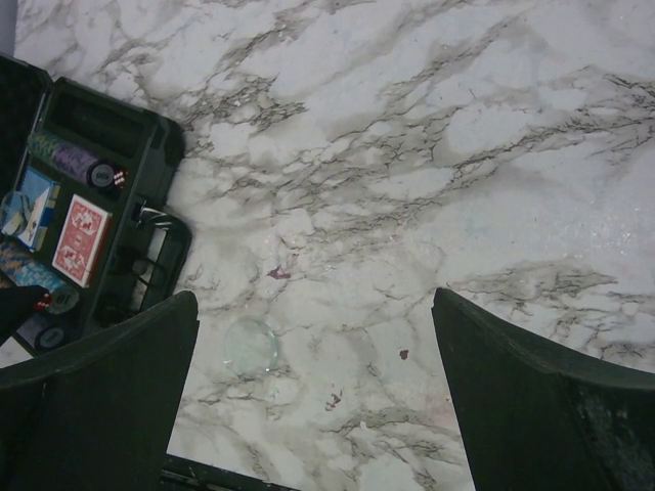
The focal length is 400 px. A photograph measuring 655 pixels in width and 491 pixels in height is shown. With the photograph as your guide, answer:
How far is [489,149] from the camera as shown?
1.090 ft

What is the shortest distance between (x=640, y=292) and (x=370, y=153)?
238 millimetres

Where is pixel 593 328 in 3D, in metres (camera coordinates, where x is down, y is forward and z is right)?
(0.060, 0.293, 0.194)

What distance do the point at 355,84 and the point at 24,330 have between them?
478mm

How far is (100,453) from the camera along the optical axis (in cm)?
8.6

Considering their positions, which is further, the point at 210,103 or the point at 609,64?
the point at 210,103

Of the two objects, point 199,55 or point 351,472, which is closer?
point 351,472

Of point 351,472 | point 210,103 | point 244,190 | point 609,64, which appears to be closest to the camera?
point 609,64

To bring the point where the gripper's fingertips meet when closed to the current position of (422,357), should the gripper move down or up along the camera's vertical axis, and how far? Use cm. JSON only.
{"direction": "down", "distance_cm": 7.4}

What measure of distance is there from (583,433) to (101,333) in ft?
0.347

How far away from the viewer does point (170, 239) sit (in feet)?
1.463

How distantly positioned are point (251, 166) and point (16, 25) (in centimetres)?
56.0

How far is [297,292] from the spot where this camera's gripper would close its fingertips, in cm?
25.3

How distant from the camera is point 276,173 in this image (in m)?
0.419

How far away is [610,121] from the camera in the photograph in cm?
29.7

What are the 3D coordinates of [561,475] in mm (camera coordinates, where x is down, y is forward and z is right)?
(40, 70, 41)

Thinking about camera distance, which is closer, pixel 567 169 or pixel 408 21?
pixel 567 169

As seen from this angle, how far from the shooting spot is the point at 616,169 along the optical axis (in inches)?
11.56

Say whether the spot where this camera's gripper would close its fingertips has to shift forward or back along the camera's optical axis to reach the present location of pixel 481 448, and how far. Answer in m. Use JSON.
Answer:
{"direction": "back", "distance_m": 0.047}

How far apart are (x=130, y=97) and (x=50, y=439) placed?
0.552m

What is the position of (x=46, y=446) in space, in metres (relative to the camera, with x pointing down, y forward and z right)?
(0.035, 0.070, -0.050)

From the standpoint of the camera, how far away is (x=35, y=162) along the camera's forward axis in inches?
19.94

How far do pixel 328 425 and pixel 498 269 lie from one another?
21.1 centimetres

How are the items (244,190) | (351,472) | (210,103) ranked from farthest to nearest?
(210,103), (244,190), (351,472)

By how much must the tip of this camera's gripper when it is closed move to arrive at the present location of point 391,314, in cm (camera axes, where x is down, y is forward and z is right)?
(4.0, 20.9, 6.0)

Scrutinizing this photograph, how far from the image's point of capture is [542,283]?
0.309 meters

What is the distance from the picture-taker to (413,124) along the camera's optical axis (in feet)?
1.185
